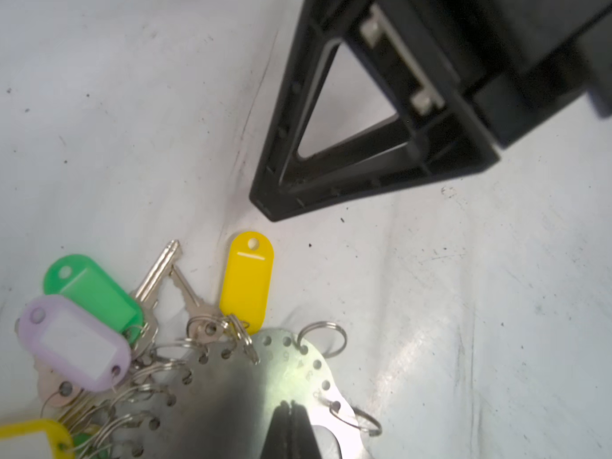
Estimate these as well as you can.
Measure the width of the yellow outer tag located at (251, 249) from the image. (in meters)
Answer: About 0.022 m.
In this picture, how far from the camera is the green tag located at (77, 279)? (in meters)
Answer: It's roughly 0.131 m from the lens.
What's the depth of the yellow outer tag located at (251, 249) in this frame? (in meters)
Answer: Depth: 0.150 m.
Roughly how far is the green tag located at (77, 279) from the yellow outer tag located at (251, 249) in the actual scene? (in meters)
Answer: Around 0.077 m, point to point.
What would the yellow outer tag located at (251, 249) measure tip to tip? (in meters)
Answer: Probably 0.041 m.
